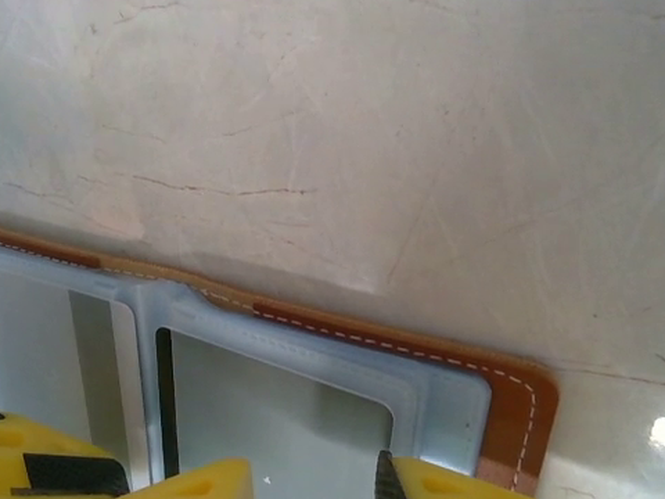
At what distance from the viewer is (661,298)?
0.271 feet

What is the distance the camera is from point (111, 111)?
116mm

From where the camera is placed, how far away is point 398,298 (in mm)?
101

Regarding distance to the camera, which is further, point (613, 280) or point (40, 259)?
point (40, 259)

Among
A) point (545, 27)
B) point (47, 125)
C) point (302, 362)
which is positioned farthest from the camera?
point (47, 125)

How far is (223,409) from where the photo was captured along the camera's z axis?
0.369ft

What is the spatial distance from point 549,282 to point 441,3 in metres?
0.05

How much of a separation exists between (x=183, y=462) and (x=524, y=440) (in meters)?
0.08

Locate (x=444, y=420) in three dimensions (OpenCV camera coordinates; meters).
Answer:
(0.019, 0.030, 0.093)

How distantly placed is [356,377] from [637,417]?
4.6cm

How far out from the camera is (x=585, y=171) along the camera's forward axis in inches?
3.23

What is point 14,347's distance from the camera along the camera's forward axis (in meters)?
0.14

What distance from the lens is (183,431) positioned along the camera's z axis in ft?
0.39

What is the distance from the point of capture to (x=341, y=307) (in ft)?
0.35

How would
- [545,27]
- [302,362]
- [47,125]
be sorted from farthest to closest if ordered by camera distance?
1. [47,125]
2. [302,362]
3. [545,27]

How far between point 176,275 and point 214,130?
1.32 inches

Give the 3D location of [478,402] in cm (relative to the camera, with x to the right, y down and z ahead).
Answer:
(2.4, 2.6, 9.1)

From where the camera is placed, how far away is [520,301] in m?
0.09

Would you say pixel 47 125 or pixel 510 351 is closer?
pixel 510 351

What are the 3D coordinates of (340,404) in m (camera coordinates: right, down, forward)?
(0.001, 0.029, 0.100)

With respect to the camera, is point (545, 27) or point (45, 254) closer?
point (545, 27)
